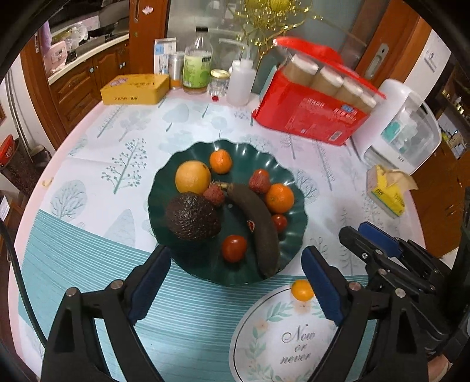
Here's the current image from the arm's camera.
(1) How wide should I open the fingers to get around the avocado near <191, 218>? No need to be exact.
Solution: The real-world width of the avocado near <191, 218> is close to 6 cm.
(2) Depth reading at the white leaf-print plate near <283, 337>? No need to be exact.
Solution: The range from the camera to the white leaf-print plate near <283, 337> is 19 cm.
(3) Along the viewing direction, how far away is the avocado near <191, 218>? No need to be exact.
Solution: The distance between the lens and the avocado near <191, 218> is 20 cm.
